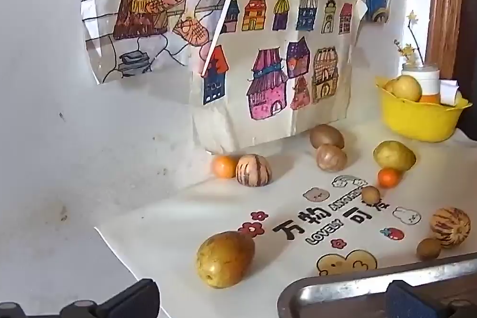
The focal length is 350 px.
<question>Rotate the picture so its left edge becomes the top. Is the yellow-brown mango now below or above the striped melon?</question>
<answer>Above</answer>
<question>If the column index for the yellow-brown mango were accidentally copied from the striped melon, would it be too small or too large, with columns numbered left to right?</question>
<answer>Too large</answer>
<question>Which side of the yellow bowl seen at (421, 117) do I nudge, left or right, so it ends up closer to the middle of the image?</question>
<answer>Right</answer>
